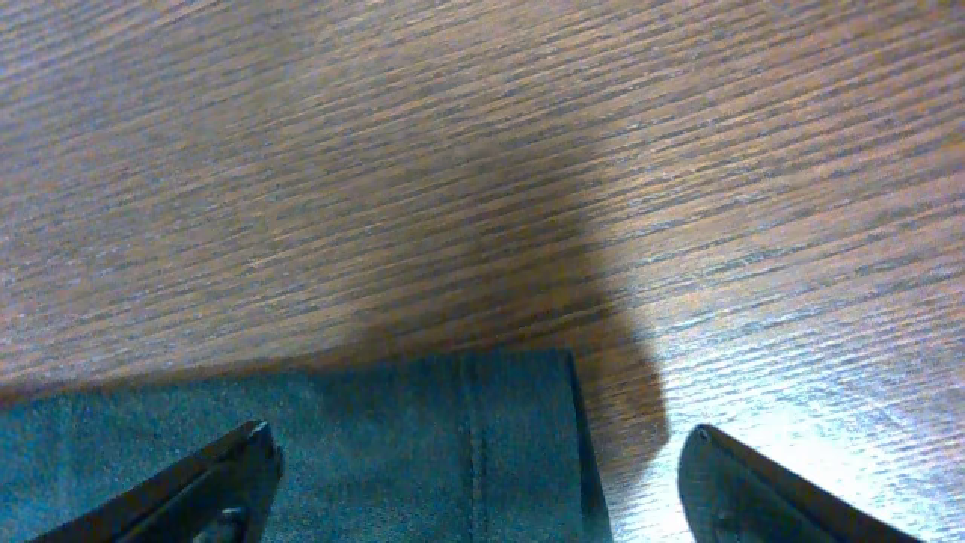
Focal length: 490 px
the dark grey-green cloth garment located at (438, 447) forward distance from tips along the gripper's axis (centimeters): 0.9
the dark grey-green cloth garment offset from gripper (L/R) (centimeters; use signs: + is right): -0.9
